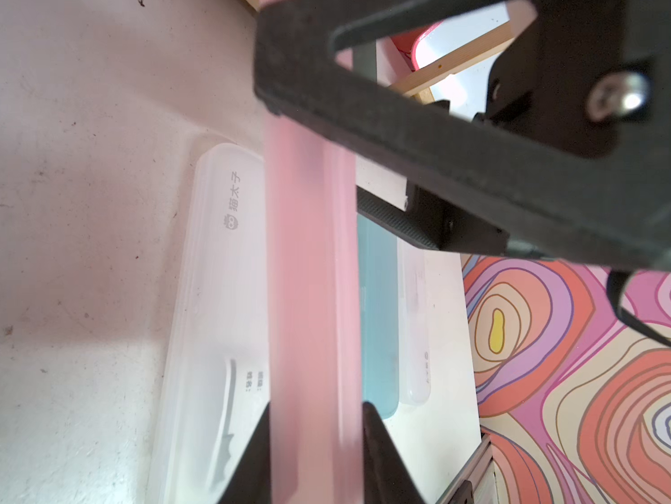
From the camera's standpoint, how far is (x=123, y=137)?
16.4 centimetres

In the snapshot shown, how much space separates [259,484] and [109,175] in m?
0.163

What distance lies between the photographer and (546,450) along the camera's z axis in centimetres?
63.7

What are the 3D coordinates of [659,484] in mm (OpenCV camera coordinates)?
(556, 373, 541)

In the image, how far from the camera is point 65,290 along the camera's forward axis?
0.442 feet

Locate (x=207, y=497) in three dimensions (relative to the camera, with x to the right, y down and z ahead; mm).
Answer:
(-71, 127, 166)

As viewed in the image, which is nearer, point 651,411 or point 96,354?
point 96,354

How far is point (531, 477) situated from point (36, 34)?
0.920 metres

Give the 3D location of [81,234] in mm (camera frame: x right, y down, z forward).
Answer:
(-124, -8, 142)

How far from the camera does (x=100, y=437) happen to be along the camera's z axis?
0.452ft

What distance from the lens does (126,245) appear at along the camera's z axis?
15.8cm

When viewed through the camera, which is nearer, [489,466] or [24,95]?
[24,95]

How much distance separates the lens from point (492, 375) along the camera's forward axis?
28.04 inches

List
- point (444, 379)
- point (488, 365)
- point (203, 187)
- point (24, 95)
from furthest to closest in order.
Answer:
point (488, 365) → point (444, 379) → point (203, 187) → point (24, 95)

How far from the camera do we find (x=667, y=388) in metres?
0.551

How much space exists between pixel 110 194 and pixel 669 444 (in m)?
0.861

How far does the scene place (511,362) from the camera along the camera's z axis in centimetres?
69.5

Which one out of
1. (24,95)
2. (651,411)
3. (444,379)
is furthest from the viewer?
(651,411)

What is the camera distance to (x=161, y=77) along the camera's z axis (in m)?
0.186

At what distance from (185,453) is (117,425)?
0.039 meters

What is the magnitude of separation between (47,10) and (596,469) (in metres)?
0.921

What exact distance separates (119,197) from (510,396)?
31.50 inches

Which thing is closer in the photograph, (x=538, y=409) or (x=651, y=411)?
(x=651, y=411)
